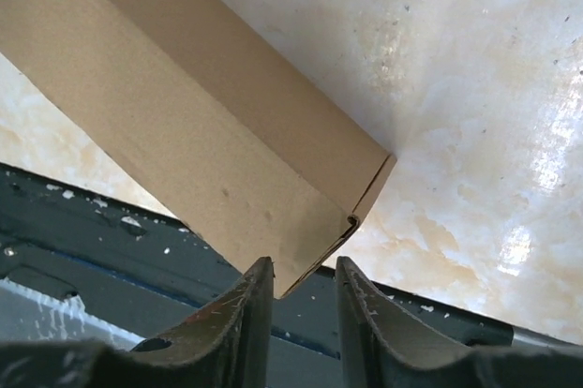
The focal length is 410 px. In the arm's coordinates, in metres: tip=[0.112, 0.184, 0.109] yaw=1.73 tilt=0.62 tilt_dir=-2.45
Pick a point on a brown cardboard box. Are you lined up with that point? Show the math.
Brown cardboard box: at (194, 105)
Going straight down, the gripper lands at: (309, 256)
Error right in the image ≈ -0.045 m
Error up in the image ≈ 0.055 m
Image right, in the arm's axes = (cos(yaw), sin(yaw)) = (cos(1.73), sin(1.73)) = (-0.159, 0.987)
Image up, in the arm's axes = (-sin(yaw), cos(yaw)) = (-0.987, -0.159)
Move = error right × image right + error up × image up = -0.045 × (-0.159, 0.987) + 0.055 × (-0.987, -0.159) = (-0.047, -0.053) m
Target = tip + move = (0.112, 0.184) + (-0.047, -0.053) = (0.065, 0.131) m
Distance to move = √((-0.047)² + (-0.053)²) = 0.071 m
Lined up (within 0.02 m)? 0.071 ≥ 0.02, so no
